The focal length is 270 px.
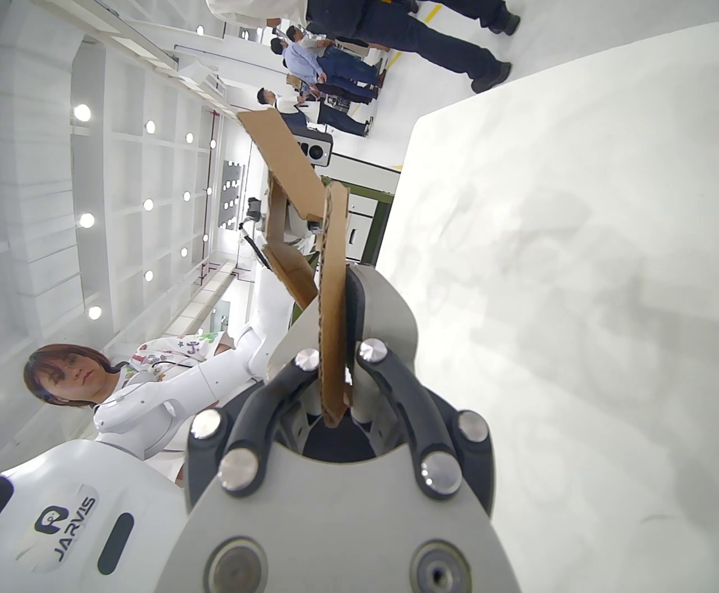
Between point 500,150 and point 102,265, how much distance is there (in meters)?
6.041

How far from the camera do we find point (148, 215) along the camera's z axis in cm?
511.4

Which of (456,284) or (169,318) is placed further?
(169,318)

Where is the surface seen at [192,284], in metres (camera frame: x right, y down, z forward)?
(-3.942, 0.022, 6.415)

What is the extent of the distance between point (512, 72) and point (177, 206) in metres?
6.720

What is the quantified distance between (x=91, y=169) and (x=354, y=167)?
16.311 feet

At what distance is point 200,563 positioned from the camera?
42mm

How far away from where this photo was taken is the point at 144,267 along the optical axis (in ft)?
17.231

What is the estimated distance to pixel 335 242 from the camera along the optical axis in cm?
10.6

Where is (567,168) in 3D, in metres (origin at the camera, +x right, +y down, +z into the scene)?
(0.199, -0.107, 0.234)

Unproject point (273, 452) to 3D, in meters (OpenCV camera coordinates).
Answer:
(-0.019, 0.039, 0.060)

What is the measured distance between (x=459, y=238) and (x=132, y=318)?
265.71 inches

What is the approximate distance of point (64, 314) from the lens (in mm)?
3937

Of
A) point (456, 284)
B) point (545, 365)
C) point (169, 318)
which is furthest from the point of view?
point (169, 318)

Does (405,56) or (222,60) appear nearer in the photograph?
(405,56)

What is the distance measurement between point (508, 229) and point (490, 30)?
169.3cm

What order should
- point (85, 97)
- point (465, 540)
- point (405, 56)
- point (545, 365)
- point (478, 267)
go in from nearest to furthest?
point (465, 540) → point (545, 365) → point (478, 267) → point (405, 56) → point (85, 97)

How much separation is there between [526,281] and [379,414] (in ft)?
0.824

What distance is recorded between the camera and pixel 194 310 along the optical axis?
6090 millimetres

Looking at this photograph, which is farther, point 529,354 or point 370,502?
point 529,354

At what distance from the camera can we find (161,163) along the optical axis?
5164 millimetres

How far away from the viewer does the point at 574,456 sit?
192 mm

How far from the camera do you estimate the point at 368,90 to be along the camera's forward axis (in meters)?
2.895
